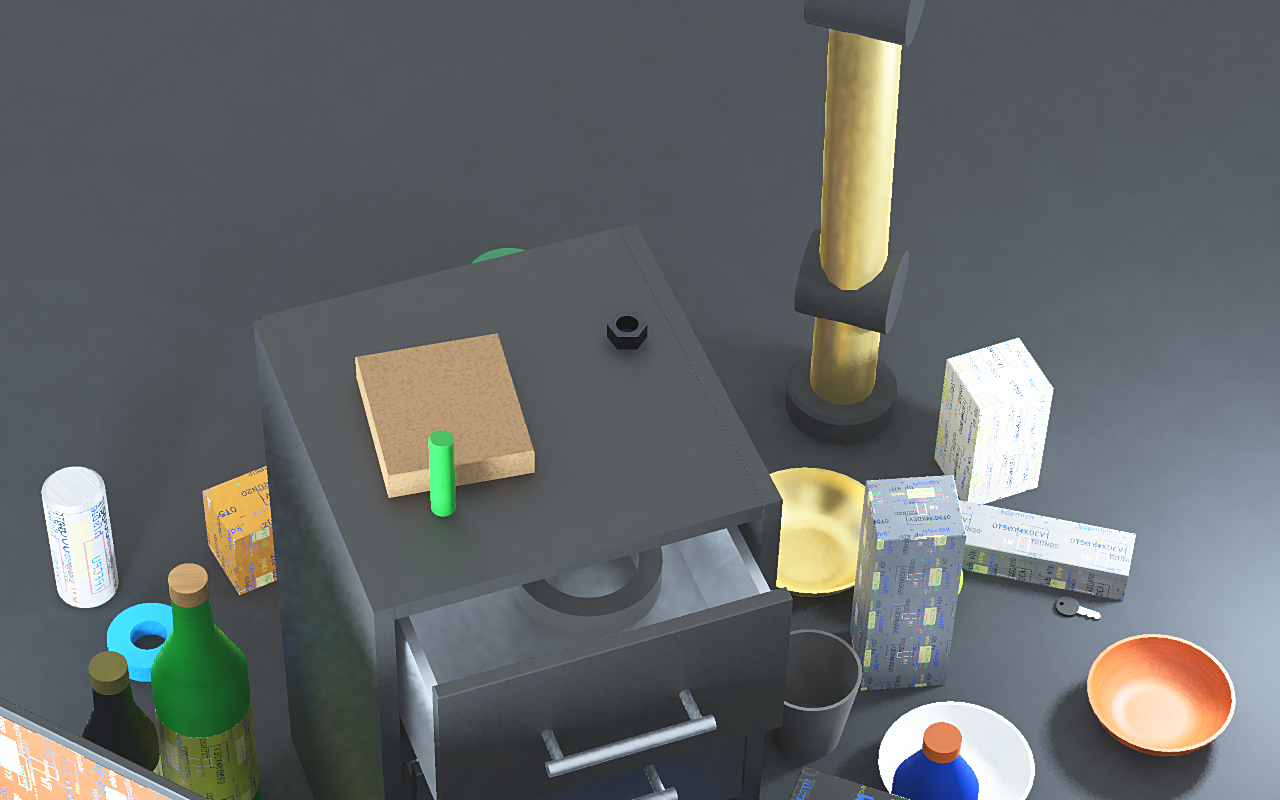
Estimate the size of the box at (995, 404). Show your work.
Real size ≈ 15.1 cm
Opposite edges: (983, 503), (1003, 342)
Apparent size = sqrt((1003 - 983)^2 + (503 - 342)^2) = 162 px
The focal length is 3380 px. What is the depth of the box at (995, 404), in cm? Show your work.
Distance = focal length * real size / apparent size = 3380 * 15.1 / 162 = 315.0 cm
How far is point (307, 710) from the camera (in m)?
2.72
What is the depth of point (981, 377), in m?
2.97
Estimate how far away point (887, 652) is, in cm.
286.4
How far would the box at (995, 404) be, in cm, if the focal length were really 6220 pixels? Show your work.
Distance = focal length * real size / apparent size = 6220 * 15.1 / 162 = 579.8 cm
